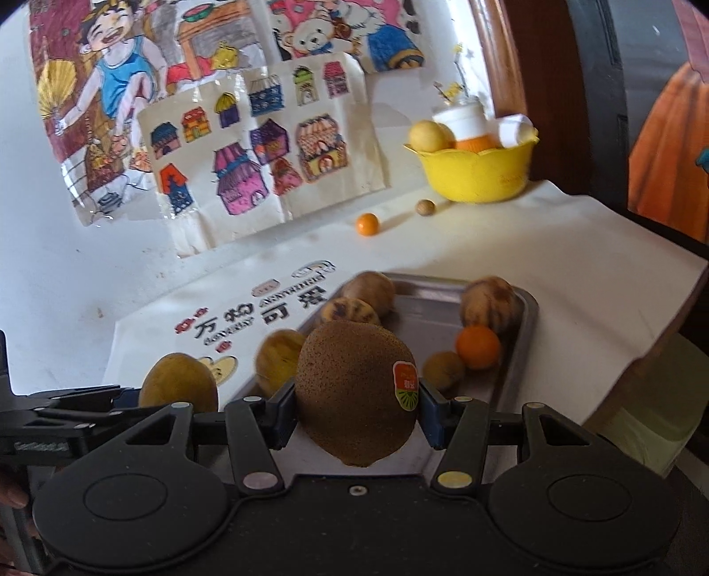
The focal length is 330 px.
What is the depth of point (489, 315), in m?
0.238
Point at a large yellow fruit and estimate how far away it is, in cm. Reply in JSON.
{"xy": [426, 137], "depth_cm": 41.9}
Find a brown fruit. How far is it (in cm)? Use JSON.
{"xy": [350, 410], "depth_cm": 11.1}
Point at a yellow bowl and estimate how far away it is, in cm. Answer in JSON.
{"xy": [496, 174], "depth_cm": 41.7}
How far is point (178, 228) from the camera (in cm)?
46.4
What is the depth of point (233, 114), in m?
0.412
